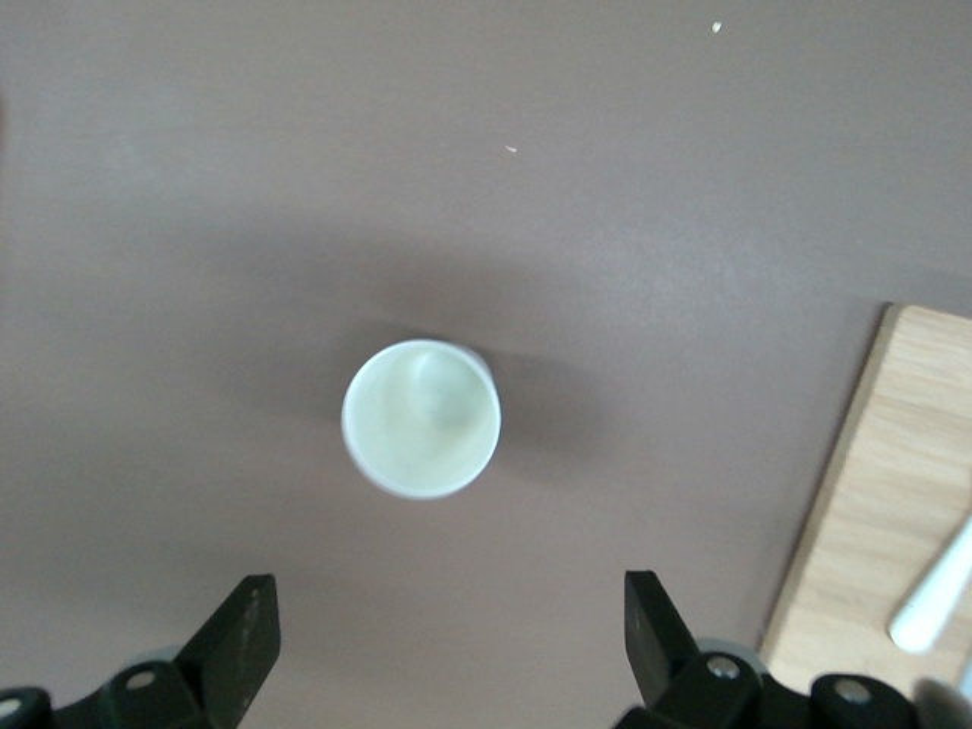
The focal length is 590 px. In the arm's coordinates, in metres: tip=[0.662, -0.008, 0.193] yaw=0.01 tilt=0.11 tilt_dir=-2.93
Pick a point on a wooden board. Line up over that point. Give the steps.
Wooden board: pixel (889, 533)
Going straight down, the gripper lands at: (502, 422)
Offset right in the image ~ 0.222 m
Offset up in the image ~ -0.063 m
Image right, in the arm's axes = (cos(yaw), sin(yaw)) = (cos(0.01), sin(0.01)) = (1.000, 0.010)
Image up, in the arm's axes = (-sin(yaw), cos(yaw)) = (-0.010, 1.000)
Move = offset right * image right + offset up * image up = 0.222 * (1.000, 0.010) + (-0.063) * (-0.010, 1.000) = (0.223, -0.061) m
New position = tip + move = (0.662, -0.008) + (0.223, -0.061) = (0.885, -0.069) m
Length of the move = sqrt(0.223**2 + (-0.061)**2) = 0.231 m
Lined up before moving (within 0.02 m)? 0.231 >= 0.02, so no
